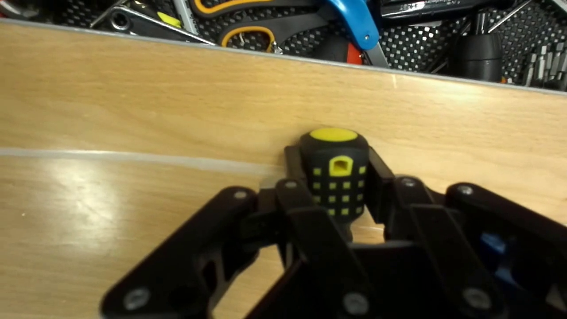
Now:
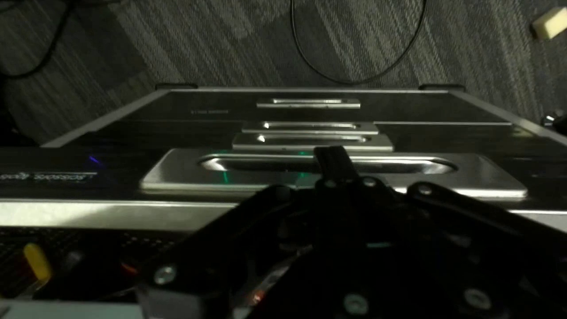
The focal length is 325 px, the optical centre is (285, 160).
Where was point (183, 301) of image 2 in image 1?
on the gripper
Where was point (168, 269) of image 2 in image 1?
on the gripper
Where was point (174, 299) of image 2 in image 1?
on the gripper
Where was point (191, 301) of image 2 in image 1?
on the gripper
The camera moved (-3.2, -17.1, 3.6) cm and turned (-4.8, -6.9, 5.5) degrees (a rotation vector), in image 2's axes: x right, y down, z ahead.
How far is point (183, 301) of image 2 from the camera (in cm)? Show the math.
Match in image 1: it moves with the camera, so can't triangulate
Estimated depth ~ 7.6 cm
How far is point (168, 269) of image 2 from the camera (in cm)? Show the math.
Match in image 1: it moves with the camera, so can't triangulate
Estimated depth ~ 8.4 cm
